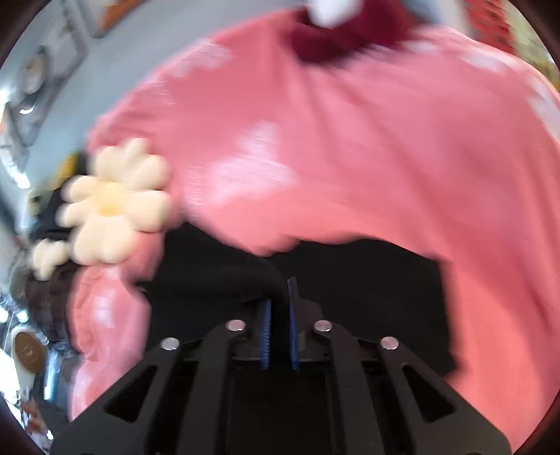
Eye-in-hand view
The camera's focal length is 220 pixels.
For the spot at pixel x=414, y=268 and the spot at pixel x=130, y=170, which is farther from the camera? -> spot at pixel x=130, y=170
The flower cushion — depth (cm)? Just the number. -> 61.0
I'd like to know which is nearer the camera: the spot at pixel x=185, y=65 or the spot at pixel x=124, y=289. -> spot at pixel x=124, y=289
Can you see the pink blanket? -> Yes.
